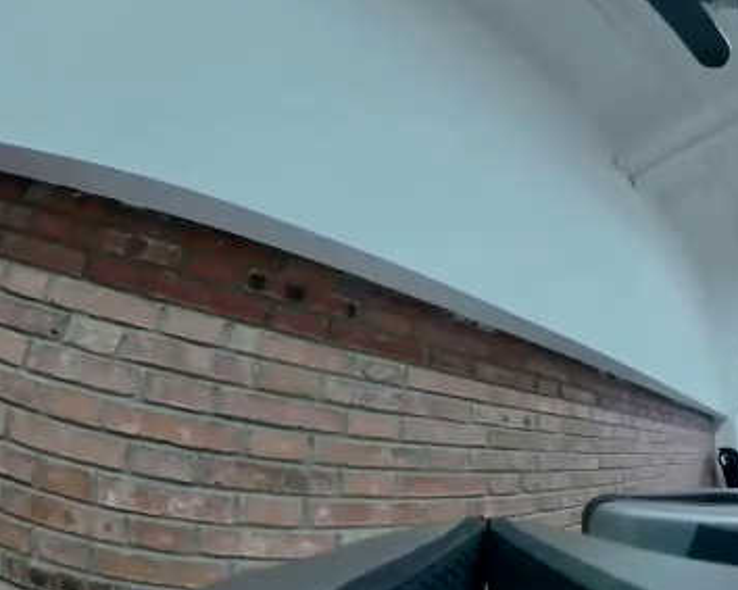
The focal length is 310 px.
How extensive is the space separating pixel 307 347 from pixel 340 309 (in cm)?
11.1

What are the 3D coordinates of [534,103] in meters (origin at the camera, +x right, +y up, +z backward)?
(0.689, 0.940, -1.280)

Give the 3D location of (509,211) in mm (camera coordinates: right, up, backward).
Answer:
(387, 256, -855)

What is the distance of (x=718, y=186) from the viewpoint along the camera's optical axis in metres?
1.55

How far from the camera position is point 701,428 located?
51.33 inches

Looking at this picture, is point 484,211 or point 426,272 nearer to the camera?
point 426,272

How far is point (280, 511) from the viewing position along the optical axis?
50.2cm

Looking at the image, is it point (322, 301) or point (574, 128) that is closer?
point (322, 301)

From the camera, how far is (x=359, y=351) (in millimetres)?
684

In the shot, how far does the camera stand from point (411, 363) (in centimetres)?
71.4

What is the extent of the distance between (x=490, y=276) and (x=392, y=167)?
1.108 ft

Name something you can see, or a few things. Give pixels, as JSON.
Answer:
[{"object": "brick wall", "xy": [130, 376]}]

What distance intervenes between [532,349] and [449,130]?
2.320 ft

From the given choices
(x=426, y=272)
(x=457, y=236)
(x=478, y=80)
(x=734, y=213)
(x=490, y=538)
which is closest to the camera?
(x=490, y=538)

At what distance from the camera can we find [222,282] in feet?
2.12

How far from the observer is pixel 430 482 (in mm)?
607

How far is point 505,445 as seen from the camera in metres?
0.71

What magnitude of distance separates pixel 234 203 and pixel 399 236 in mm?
307
